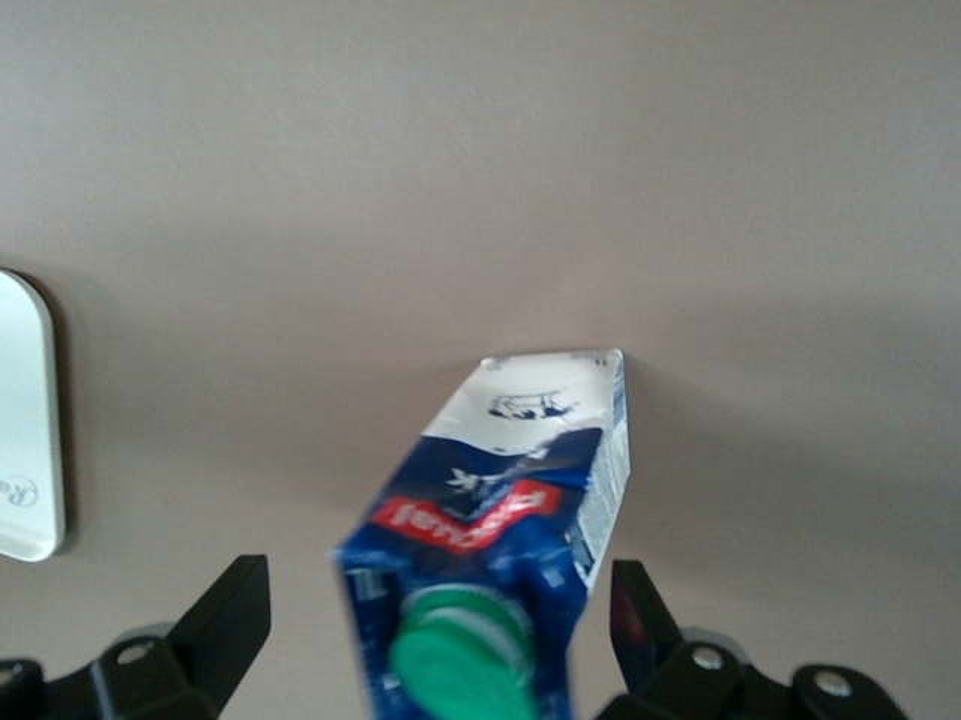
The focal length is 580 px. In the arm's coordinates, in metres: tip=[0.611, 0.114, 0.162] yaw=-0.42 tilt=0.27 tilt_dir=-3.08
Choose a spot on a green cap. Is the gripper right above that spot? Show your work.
Green cap: pixel (458, 662)
Going straight down, the gripper lands at: (446, 573)
Offset right in the picture ≈ 0.015 m
Offset up in the picture ≈ 0.007 m, ignoring height (the point only appears below the landing spot because of the viewpoint)
Picture right, in the arm's axes = (cos(yaw), sin(yaw)) = (cos(-0.42), sin(-0.42)) = (0.913, -0.408)
Picture up, in the arm's axes = (-sin(yaw), cos(yaw)) = (0.408, 0.913)
Move = offset right × picture right + offset up × picture up = 0.015 × (0.913, -0.408) + 0.007 × (0.408, 0.913) = (0.017, 0.000) m
New position = tip + move = (0.611, 0.114) + (0.017, 0.000) = (0.628, 0.114) m
Length of the move = √(0.017² + 0.000²) = 0.017 m
Lined up (within 0.02 m)? 0.017 < 0.02, so yes
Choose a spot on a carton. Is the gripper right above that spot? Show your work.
Carton: pixel (511, 479)
Going straight down, the gripper lands at: (446, 573)
Offset right in the picture ≈ 0.015 m
Offset up in the picture ≈ 0.021 m
Picture right, in the arm's axes = (cos(yaw), sin(yaw)) = (cos(-0.42), sin(-0.42)) = (0.913, -0.408)
Picture up, in the arm's axes = (-sin(yaw), cos(yaw)) = (0.408, 0.913)
Move = offset right × picture right + offset up × picture up = 0.015 × (0.913, -0.408) + 0.021 × (0.408, 0.913) = (0.022, 0.013) m
New position = tip + move = (0.611, 0.114) + (0.022, 0.013) = (0.633, 0.127) m
Length of the move = √(0.022² + 0.013²) = 0.026 m
Lined up (within 0.02 m)? 0.026 ≥ 0.02, so no
